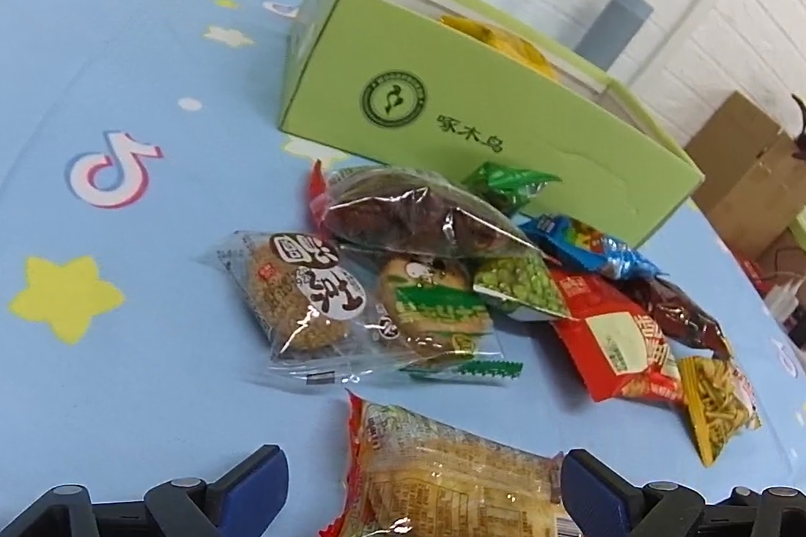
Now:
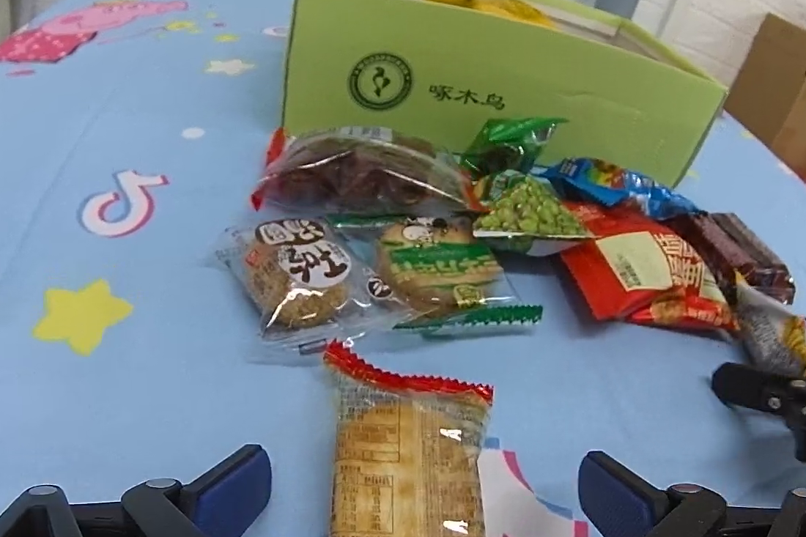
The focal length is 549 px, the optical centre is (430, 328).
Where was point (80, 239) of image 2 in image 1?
[66, 203]
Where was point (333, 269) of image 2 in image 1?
[350, 301]
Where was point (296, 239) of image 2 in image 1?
[313, 261]
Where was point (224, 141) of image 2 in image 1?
[222, 122]
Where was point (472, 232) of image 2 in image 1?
[471, 284]
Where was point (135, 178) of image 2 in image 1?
[127, 143]
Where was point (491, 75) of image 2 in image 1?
[496, 117]
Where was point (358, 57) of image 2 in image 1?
[379, 71]
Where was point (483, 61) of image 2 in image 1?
[497, 104]
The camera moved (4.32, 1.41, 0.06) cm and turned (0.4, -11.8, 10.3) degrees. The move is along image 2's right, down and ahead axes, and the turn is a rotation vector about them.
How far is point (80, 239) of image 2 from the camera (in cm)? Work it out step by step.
In image 1: (66, 203)
Lens distortion: too large to triangulate
Depth: about 20.2 cm
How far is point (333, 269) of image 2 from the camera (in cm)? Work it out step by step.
In image 1: (350, 301)
Lens distortion: small
Without the rotation = (350, 301) rotated by (-0.4, 11.8, -10.3) degrees = (460, 310)
Shift in x = 460 - 333 = 127 px
Pixels from centre = 460 - 430 = 30 px
Depth = (focal length * move right - pixels from centre * move ahead) / shift = (549 * 4.32 - 30 * 0.06) / 127 = (2371.68 - 1.8) / 127 = 2369.88 / 127 = 18.7 cm
